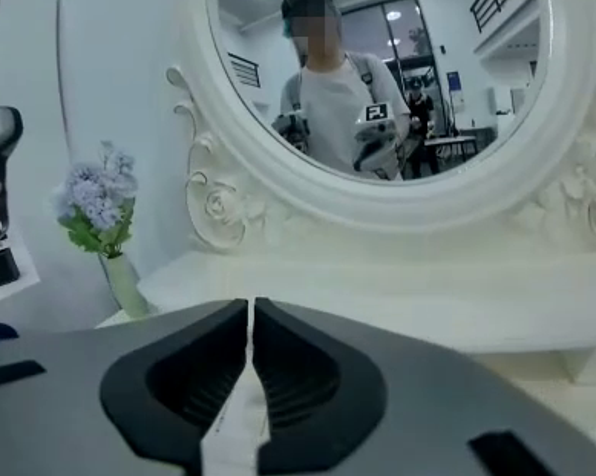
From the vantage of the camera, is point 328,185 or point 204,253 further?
point 204,253

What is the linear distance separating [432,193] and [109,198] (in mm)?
396

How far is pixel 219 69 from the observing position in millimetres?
248

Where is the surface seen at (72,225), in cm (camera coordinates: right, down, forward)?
(-33.4, -0.2, 25.3)

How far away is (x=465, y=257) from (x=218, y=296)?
29.5 centimetres

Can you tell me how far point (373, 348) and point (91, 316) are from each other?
3.717ft

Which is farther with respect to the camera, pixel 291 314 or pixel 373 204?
pixel 373 204

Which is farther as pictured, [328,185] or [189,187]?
[189,187]

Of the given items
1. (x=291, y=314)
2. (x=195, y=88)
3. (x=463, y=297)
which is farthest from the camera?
(x=195, y=88)

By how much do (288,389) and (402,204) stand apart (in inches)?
8.51

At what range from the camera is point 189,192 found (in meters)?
0.343

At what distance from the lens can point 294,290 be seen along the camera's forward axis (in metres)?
0.277

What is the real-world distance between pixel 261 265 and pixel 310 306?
0.114 m

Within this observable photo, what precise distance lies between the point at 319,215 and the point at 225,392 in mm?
216

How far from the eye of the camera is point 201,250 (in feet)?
1.309

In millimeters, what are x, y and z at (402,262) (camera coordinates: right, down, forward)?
(124, 31, 275)

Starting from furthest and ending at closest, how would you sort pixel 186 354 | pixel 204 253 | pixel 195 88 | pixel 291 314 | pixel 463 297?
pixel 204 253 > pixel 195 88 > pixel 463 297 > pixel 291 314 > pixel 186 354

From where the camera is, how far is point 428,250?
0.850 feet

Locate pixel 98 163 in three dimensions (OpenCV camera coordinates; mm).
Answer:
(-307, -105, 265)

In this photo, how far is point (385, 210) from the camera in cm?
25.3

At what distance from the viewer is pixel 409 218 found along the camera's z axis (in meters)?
0.246

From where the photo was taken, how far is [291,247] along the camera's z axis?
1.076ft

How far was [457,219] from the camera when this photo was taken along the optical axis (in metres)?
0.229
